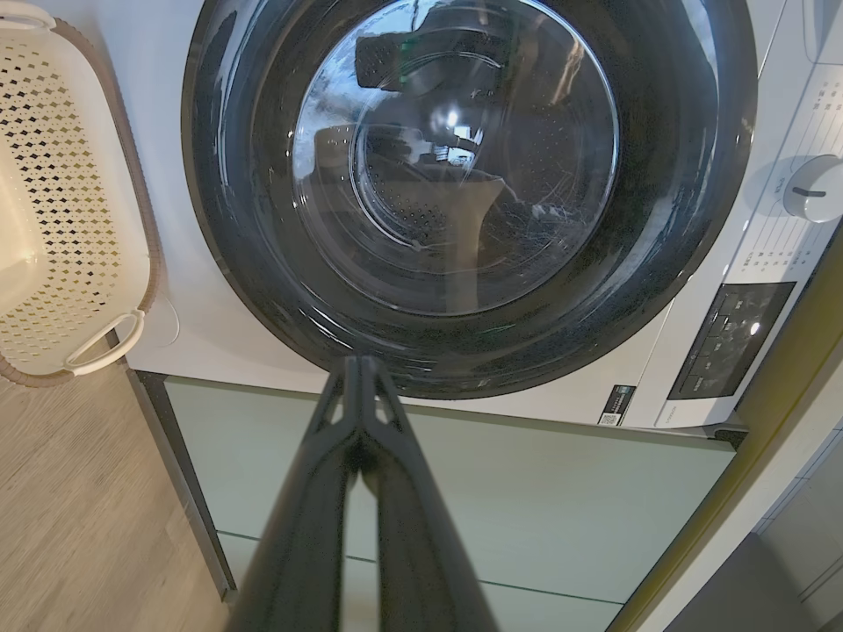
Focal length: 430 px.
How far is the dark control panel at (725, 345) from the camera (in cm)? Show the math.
Actual span ≈ 13.9 cm
Edges: (696, 398), (759, 284)
Span in pixels = √((759 - 696)² + (398 - 284)²) = 130 px
Distance = focal length · actual span / span in pixels = 430 · 13.9 / 130 = 46.0 cm
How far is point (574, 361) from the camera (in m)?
0.43
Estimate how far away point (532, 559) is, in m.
0.67
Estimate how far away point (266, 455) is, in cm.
69.1
